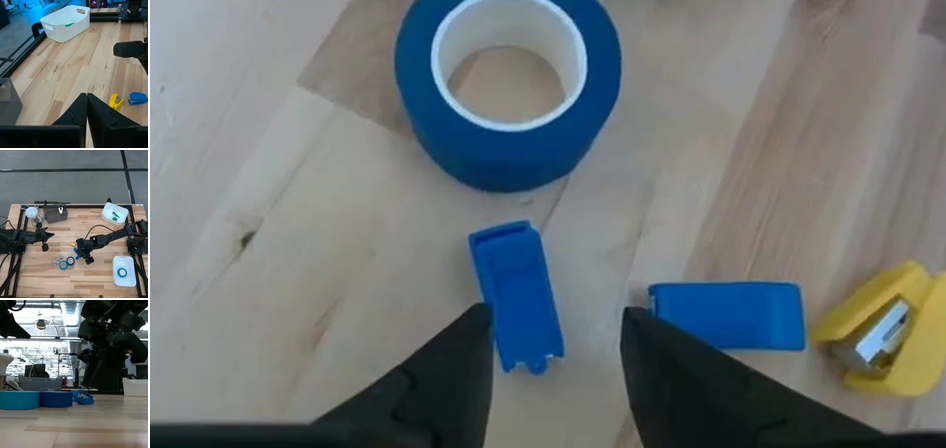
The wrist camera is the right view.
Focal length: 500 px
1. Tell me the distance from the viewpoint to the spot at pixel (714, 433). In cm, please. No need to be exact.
~7 cm
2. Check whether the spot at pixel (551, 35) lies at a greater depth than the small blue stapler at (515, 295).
yes
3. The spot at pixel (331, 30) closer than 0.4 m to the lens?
yes
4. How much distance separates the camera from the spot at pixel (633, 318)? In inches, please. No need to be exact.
~4 in
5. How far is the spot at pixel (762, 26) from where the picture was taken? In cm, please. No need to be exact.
~18 cm
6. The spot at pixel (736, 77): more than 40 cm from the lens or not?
no
